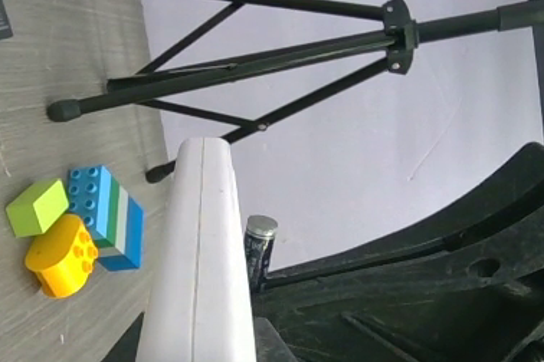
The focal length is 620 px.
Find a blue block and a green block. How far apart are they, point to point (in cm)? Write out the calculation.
Blue block: pixel (127, 262), depth ≈ 59.6 cm
Green block: pixel (38, 207), depth ≈ 45.5 cm
Offset across the image ≈ 6.4 cm
Depth offset = 59.6 − 45.5 = 14.1 cm
Straight-line distance = √(offset across the image² + depth offset²) = √(6.4² + 14.1²) = 15.5 cm
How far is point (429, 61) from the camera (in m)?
0.768
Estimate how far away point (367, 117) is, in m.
0.797
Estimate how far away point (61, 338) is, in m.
0.517
